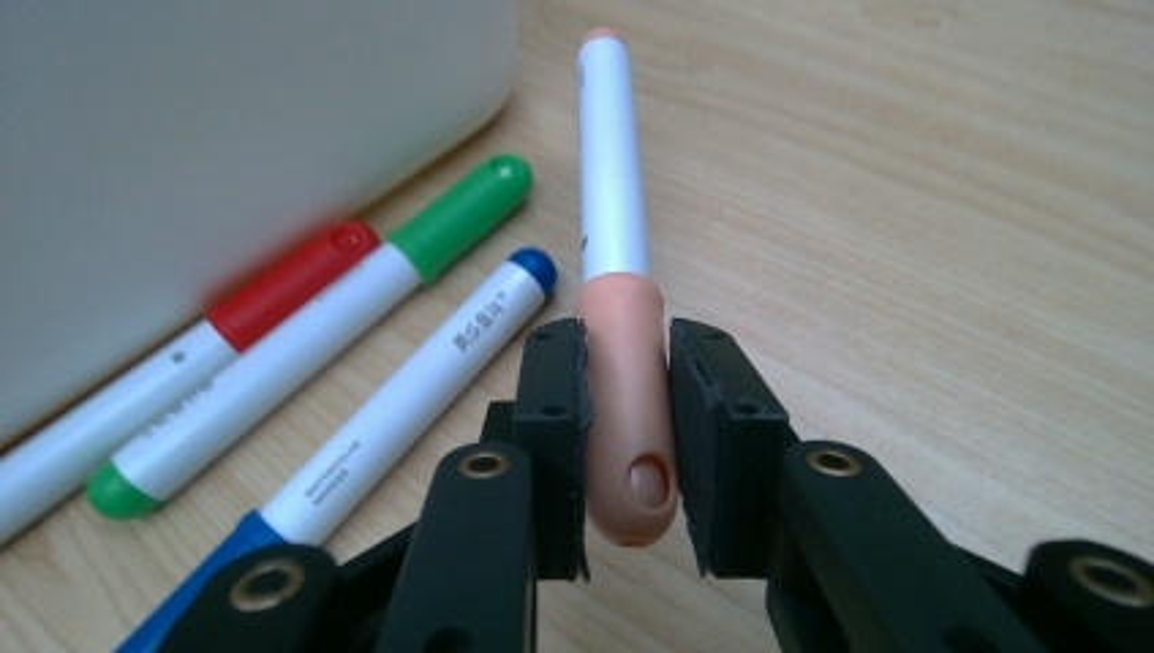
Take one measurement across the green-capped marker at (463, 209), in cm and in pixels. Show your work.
Actual size: about 1.6 cm
Endpoints: (449, 191), (485, 235)
Size in pixels = sqrt((485 - 449)^2 + (235 - 191)^2) = 57 px
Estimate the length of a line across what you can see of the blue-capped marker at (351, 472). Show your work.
Actual size: about 1.4 cm
Endpoints: (325, 445), (369, 490)
Size in pixels = sqrt((369 - 325)^2 + (490 - 445)^2) = 63 px
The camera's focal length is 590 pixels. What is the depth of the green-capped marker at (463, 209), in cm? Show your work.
Depth = focal length * actual size / size in pixels = 590 * 1.6 / 57 = 16.6 cm
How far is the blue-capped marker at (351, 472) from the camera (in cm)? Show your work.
Depth = focal length * actual size / size in pixels = 590 * 1.4 / 63 = 13.1 cm
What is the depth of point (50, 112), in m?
0.105
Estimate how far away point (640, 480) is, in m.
0.086
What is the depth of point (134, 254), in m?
0.131
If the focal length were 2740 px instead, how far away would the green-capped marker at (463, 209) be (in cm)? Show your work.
Depth = focal length * actual size / size in pixels = 2740 * 1.6 / 57 = 76.9 cm
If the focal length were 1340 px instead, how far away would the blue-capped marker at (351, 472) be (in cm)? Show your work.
Depth = focal length * actual size / size in pixels = 1340 * 1.4 / 63 = 29.8 cm
